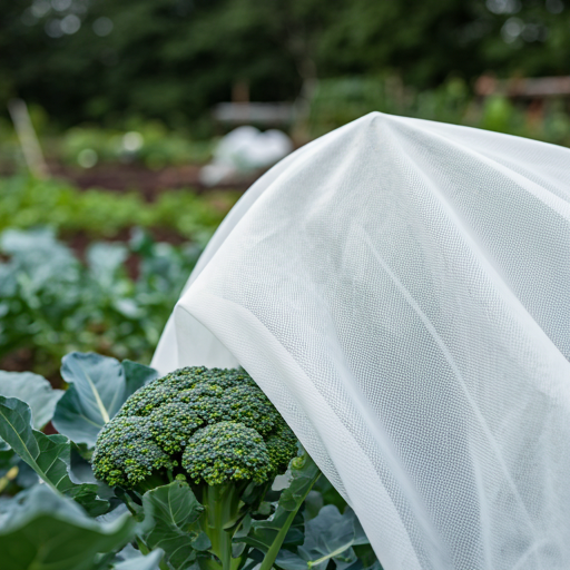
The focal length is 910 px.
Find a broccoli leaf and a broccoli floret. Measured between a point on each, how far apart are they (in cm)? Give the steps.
Broccoli leaf: at (95, 393), depth ≈ 78.0 cm
Broccoli floret: at (195, 432), depth ≈ 74.4 cm
Gap in the image plane ≈ 9.4 cm
Depth gap = 78.0 − 74.4 = 3.6 cm
Straight-line distance = √(gap in the image plane² + depth gap²) = √(9.4² + 3.6²) = 10.1 cm
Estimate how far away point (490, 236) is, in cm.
74.3
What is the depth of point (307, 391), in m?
0.729
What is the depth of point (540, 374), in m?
0.724
